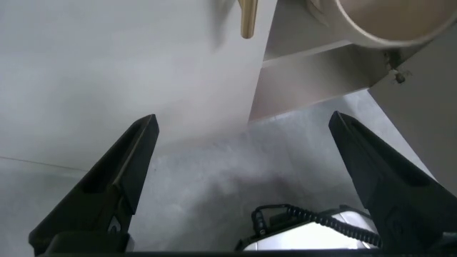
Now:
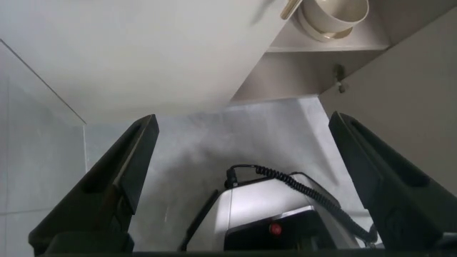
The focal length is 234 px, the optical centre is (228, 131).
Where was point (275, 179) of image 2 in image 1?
[313, 223]
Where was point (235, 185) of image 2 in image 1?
[262, 233]
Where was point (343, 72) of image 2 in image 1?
[399, 55]
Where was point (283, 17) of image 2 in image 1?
[245, 37]
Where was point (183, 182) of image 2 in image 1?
[214, 217]
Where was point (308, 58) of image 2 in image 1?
[348, 44]
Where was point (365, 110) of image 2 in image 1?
[442, 103]
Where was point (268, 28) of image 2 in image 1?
[245, 47]
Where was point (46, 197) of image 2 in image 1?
out of view
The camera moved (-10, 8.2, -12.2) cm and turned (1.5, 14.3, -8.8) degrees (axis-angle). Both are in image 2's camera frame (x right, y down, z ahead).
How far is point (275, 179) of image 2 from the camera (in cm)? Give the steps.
Same point in image 1: (313, 223)
Lens distortion: small
With the camera's turn undone = (313, 223) rotated by (-1.5, -14.3, 8.8) degrees = (237, 233)
Parallax in y = 233 - 179 = 54 px
Pixels from centre = 233 - 131 = 102 px
Depth = (focal length * move down - pixels from centre * move ahead) / parallax = (234 * 8.2 - 102 * (-12.2)) / 54 = (1918.8 - (-1244.4)) / 54 = 3163.2 / 54 = 58.6 cm
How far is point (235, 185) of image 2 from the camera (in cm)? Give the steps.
Same point in image 1: (262, 233)
Lens distortion: small
With the camera's turn undone = (262, 233) rotated by (-1.5, -14.3, 8.8) degrees = (187, 240)
Parallax in y = 240 - 185 = 55 px
Pixels from centre = 240 - 131 = 109 px
Depth = (focal length * move down - pixels from centre * move ahead) / parallax = (234 * 8.2 - 109 * (-12.2)) / 55 = (1918.8 - (-1329.8)) / 55 = 3248.6 / 55 = 59.1 cm
